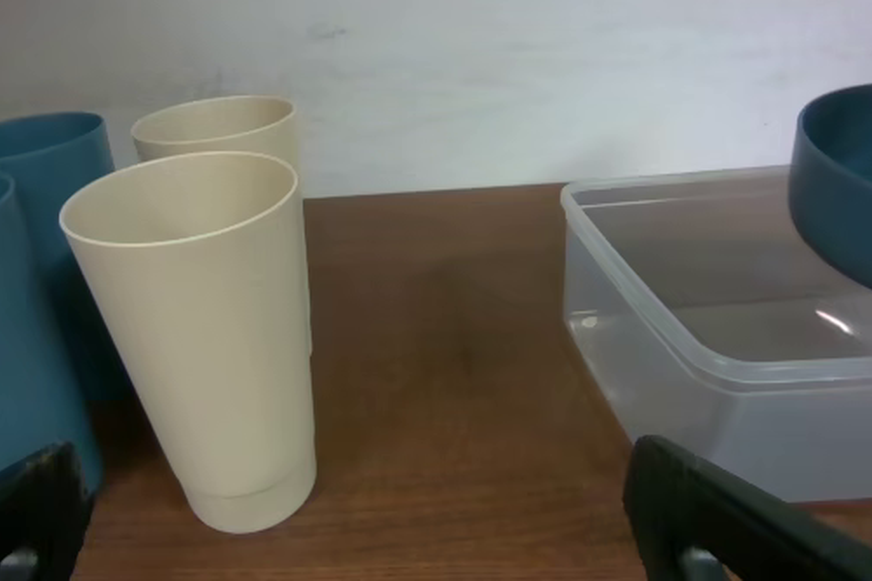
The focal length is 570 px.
Question: If a marble started at the blue bowl located at <850, 192> and rolled straight toward the left edge of the photo, would it cross the photo's centre line?
Answer: yes

Question: Between the blue bowl located at <850, 192> and the image centre, which has the smaller pixel x-coordinate, the object or the centre?
Answer: the centre

